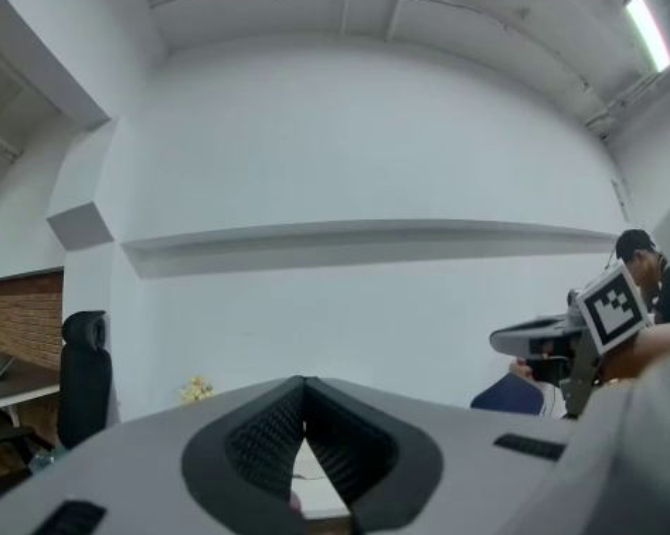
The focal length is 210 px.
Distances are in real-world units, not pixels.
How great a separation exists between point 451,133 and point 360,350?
1247 millimetres

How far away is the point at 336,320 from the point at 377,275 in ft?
0.924

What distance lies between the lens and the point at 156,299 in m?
0.803

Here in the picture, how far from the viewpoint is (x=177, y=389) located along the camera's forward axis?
74.1 cm

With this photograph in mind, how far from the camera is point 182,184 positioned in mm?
769

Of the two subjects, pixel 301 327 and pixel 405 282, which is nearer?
pixel 301 327

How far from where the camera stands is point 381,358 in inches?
36.50

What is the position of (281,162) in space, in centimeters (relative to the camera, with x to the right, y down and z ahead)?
(-22.2, -46.3, 85.7)

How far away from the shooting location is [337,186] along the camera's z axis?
872 millimetres

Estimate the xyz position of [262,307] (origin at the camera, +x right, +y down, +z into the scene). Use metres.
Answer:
(-0.313, 0.178, 0.886)

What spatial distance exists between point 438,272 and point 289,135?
3.188 feet

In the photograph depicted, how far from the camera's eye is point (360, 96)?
3.321 ft

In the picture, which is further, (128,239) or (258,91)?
(258,91)

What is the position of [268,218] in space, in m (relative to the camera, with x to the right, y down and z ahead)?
(-0.257, -0.195, 0.799)

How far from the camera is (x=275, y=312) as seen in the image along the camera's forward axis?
0.891 metres

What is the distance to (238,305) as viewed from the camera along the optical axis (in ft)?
2.855

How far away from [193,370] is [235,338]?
264 millimetres

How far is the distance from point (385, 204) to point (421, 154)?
14.62 inches

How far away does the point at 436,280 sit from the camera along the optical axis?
1040mm

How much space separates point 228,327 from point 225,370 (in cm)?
19.6
